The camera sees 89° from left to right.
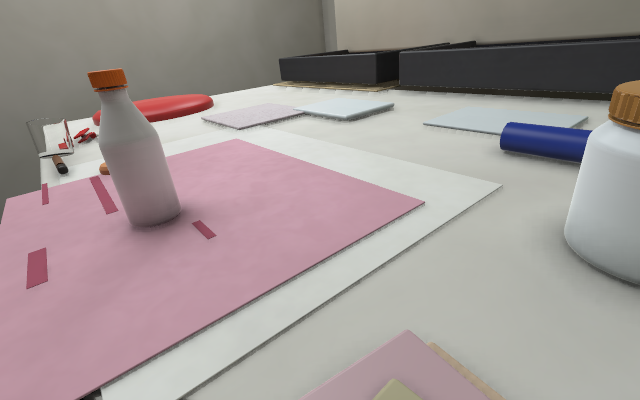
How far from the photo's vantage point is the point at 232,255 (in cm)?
31.4

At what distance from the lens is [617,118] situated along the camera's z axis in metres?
0.24

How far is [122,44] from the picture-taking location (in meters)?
1.77

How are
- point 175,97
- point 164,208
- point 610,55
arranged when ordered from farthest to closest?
point 175,97 → point 610,55 → point 164,208

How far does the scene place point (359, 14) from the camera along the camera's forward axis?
67.13 inches

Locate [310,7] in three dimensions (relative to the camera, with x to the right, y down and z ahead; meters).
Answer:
(-0.069, -1.404, 2.400)

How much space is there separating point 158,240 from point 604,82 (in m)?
0.91

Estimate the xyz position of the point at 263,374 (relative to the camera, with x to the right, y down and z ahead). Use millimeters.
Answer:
(-35, 107, 202)

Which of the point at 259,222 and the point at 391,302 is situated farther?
the point at 259,222

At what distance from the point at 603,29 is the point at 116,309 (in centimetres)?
141.7

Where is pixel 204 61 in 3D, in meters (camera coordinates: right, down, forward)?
(-0.720, -0.864, 2.052)

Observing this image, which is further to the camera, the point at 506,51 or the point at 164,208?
the point at 506,51

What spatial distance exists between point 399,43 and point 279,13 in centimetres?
109.1

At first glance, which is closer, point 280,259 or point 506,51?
point 280,259

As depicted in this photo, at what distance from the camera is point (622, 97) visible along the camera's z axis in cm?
22.5

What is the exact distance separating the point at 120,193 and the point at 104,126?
7.4cm

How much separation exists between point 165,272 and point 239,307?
9.5 centimetres

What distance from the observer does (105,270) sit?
312 millimetres

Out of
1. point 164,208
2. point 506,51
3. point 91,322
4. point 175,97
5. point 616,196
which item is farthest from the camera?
point 175,97

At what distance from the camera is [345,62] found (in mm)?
1271

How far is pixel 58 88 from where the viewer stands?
1.66m

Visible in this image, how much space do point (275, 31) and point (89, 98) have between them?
1.24 m

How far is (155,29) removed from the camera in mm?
1843
